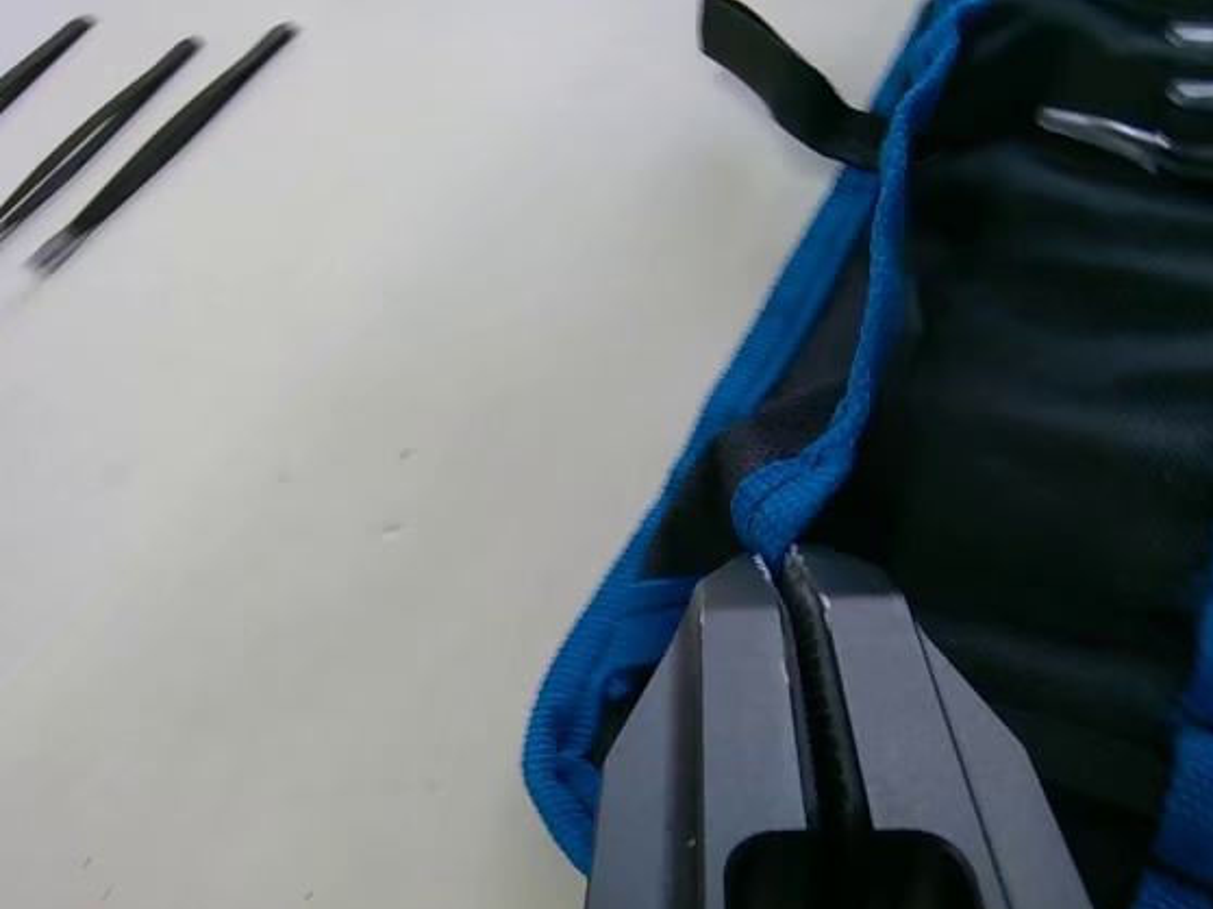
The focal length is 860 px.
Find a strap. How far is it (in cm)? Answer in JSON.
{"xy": [742, 44], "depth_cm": 19.2}
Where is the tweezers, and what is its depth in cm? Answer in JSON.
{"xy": [35, 66], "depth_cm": 31.3}
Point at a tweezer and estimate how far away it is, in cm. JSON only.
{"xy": [166, 142], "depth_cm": 26.2}
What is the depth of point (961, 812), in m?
0.060
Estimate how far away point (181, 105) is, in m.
0.273
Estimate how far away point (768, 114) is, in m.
0.191
